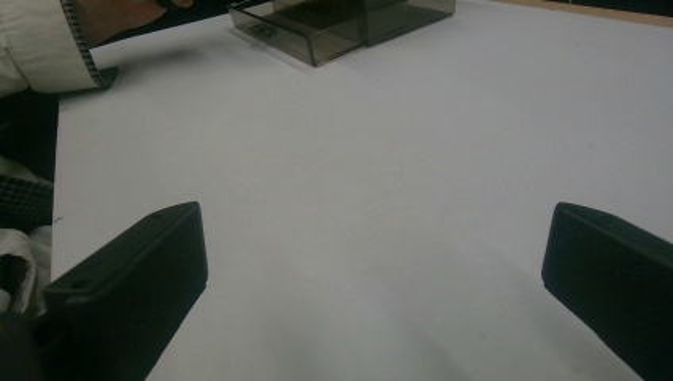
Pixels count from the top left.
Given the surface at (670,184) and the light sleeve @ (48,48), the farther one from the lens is the light sleeve @ (48,48).
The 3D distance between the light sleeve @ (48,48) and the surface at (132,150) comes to eighteen centimetres.
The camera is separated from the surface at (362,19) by thirty-five centimetres.
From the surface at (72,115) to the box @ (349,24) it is twenty-eight centimetres.
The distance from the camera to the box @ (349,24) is thirty-five centimetres.
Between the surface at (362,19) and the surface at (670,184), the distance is twenty-nine centimetres.
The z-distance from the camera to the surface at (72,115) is thirty-two centimetres.
